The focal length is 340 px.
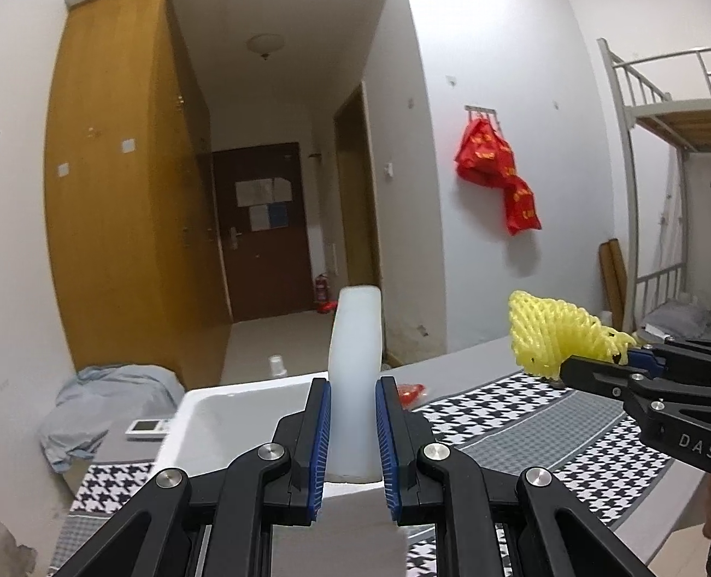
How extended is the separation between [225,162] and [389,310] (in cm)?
269.1

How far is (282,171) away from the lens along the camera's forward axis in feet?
12.309

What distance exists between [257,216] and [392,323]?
230.4 centimetres

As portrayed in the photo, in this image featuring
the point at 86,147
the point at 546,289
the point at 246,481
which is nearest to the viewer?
the point at 246,481

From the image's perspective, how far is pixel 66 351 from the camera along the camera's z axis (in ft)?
3.736

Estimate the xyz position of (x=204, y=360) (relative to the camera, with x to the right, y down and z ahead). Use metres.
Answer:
(-0.944, 0.446, 1.924)

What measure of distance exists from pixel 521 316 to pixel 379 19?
221.5cm

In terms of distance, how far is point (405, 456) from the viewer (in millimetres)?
77

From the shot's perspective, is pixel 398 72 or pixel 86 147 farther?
pixel 398 72

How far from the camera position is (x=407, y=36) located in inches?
54.71

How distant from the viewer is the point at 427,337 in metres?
1.811

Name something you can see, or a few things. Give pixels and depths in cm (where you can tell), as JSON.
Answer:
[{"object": "net", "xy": [557, 335]}, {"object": "white foam strip", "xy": [356, 357], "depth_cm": 13.1}, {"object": "white foam box", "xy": [218, 428], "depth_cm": 30.5}, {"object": "small red wrapper", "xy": [412, 391], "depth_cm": 53.8}]

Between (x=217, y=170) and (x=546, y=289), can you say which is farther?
(x=217, y=170)

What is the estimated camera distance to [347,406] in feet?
0.374

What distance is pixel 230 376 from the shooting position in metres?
2.428

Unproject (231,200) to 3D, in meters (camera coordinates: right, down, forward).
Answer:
(-1.438, -1.038, 3.641)

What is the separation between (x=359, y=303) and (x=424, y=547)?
10.87 inches

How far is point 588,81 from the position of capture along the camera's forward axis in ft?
5.522
